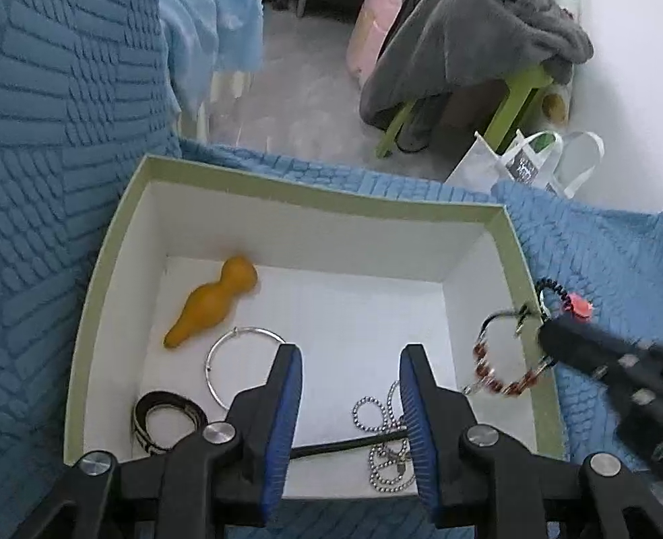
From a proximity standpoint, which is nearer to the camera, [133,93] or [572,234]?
[133,93]

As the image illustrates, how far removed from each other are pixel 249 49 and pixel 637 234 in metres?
0.68

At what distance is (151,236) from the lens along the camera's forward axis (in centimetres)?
25.9

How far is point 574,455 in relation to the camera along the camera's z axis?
0.29 m

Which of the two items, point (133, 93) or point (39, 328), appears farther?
point (133, 93)

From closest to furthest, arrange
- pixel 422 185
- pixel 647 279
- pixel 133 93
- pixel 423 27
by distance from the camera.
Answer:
pixel 133 93
pixel 422 185
pixel 647 279
pixel 423 27

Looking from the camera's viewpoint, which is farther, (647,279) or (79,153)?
(647,279)

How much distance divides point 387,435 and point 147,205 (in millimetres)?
221

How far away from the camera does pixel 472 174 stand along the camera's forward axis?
754mm

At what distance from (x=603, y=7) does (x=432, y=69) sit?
52.0 centimetres

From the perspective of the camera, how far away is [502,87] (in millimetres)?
821

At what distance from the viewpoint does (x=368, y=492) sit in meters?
0.25

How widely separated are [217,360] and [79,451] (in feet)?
0.46

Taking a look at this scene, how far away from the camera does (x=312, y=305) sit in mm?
318

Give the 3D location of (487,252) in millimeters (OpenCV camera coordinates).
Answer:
(110, -12, 279)

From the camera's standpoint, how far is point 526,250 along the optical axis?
0.40 m

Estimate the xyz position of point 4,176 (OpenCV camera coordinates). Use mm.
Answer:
(-130, -35, 122)

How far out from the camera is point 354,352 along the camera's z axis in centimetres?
30.6

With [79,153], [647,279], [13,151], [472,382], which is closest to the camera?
[13,151]

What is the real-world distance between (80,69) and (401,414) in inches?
11.83

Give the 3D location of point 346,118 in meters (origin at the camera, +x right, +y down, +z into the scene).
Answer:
(0.041, -0.424, 1.115)

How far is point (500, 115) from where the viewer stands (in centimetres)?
77.5

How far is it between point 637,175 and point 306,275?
0.76 m
